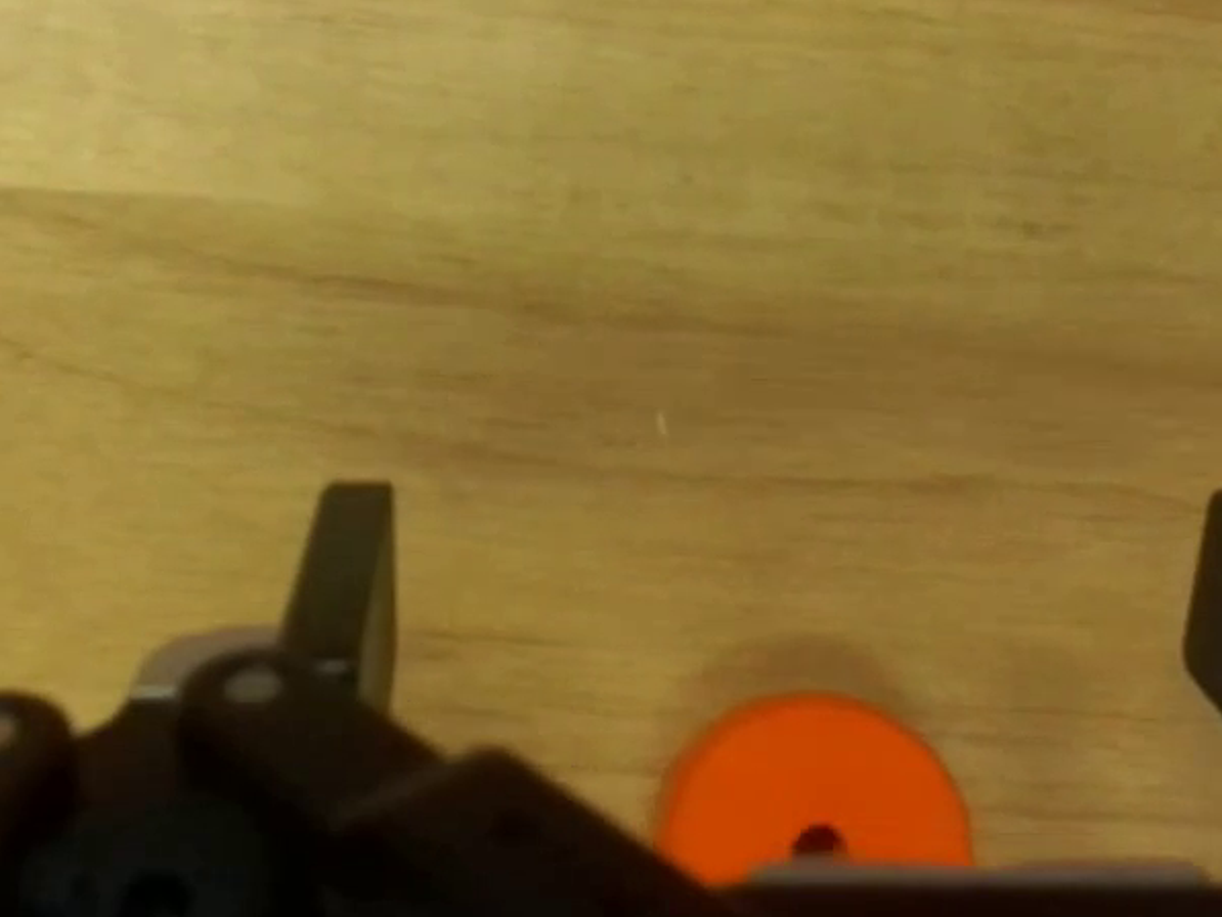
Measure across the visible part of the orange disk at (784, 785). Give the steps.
True size: about 3.4 cm
Edges: (659, 794), (949, 775)
Apparent size = sqrt((949 - 659)^2 + (794 - 775)^2) = 291 px
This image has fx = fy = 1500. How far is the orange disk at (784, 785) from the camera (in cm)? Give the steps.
Distance from the camera = focal length * true size / apparent size = 1500 * 3.4 / 291 = 17.5 cm
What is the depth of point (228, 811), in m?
0.11
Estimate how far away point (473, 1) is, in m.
0.20
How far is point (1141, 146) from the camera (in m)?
0.20
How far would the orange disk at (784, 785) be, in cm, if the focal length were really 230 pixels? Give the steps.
Distance from the camera = focal length * true size / apparent size = 230 * 3.4 / 291 = 2.7 cm
